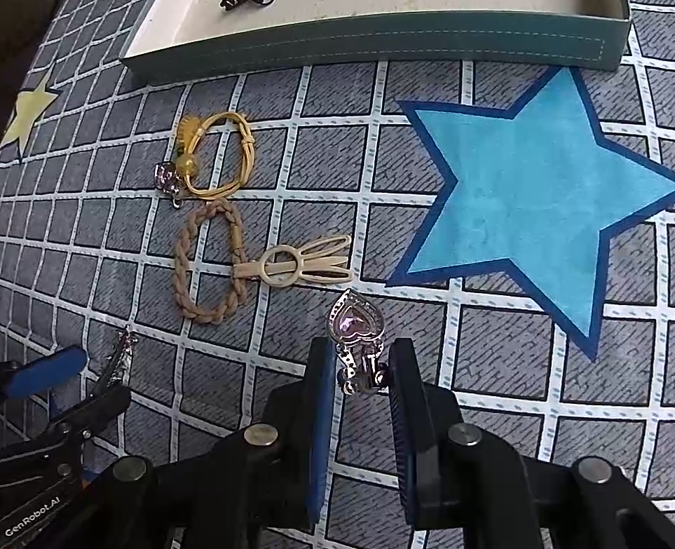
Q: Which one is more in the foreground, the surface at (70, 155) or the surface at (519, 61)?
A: The surface at (519, 61).
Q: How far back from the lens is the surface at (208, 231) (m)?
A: 0.217 m.
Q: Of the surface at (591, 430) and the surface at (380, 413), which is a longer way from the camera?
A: The surface at (380, 413).
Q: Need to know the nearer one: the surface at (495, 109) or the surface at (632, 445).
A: The surface at (632, 445).
